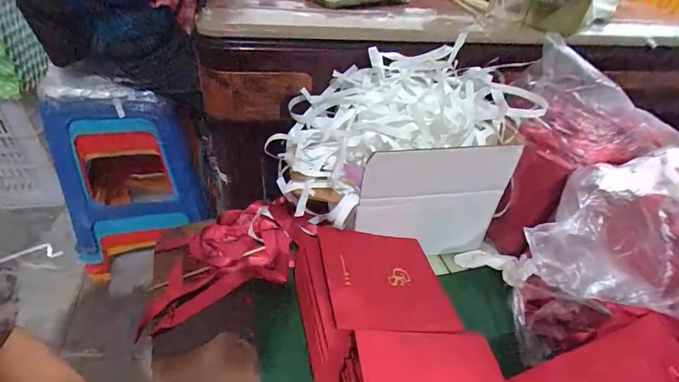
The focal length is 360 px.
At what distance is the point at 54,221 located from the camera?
4.122 feet

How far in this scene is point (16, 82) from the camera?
3.186 ft

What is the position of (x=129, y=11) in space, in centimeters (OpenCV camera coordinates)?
(-39.1, -33.6, 67.3)

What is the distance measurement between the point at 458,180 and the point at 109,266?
986 millimetres

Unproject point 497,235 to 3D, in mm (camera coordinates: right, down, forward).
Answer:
(229, 65, 520)

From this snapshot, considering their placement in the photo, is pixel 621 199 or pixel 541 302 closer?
pixel 621 199

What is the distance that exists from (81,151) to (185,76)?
38.3 centimetres

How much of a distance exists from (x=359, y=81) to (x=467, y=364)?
33.3 cm

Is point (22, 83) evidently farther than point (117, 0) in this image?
Yes

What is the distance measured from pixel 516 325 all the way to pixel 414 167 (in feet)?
0.713

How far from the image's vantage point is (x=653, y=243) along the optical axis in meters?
0.316

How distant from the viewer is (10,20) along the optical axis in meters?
0.881

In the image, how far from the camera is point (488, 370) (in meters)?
0.331

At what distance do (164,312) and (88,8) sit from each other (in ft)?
2.160

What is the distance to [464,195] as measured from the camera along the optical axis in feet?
1.467

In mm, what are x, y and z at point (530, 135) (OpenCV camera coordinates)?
(252, -73, 475)

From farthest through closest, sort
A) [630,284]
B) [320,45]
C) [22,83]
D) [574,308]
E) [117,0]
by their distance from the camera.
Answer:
[22,83] → [117,0] → [320,45] → [574,308] → [630,284]

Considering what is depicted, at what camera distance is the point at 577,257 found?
32.3 centimetres

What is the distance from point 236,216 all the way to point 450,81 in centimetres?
35.0

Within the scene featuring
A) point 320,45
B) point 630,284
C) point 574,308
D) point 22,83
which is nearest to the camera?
point 630,284

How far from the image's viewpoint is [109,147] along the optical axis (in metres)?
0.854

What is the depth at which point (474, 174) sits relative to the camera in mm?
425
